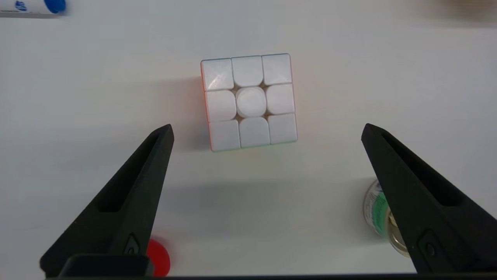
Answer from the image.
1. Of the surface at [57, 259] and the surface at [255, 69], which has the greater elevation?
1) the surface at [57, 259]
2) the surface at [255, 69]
1
